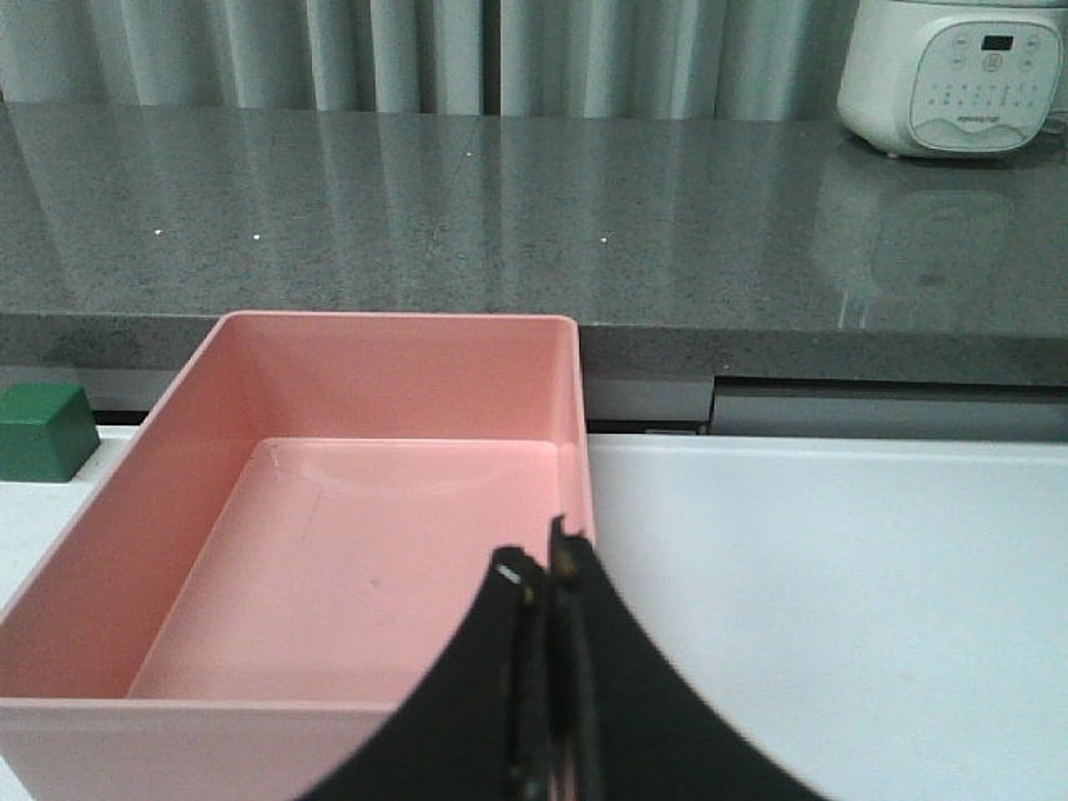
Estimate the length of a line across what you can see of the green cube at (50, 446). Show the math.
Real span: about 6.7 cm
Edge pixels: (50, 384), (50, 481)
Apparent span = 481 - 384 = 97 px
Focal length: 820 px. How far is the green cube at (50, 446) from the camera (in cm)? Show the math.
Depth = focal length * real span / apparent span = 820 * 6.7 / 97 = 56.6 cm
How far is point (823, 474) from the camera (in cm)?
58.2
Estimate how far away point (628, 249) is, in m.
0.71
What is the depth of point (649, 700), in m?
0.07
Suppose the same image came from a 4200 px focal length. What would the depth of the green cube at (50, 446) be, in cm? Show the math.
Depth = focal length * real span / apparent span = 4200 * 6.7 / 97 = 290.1 cm
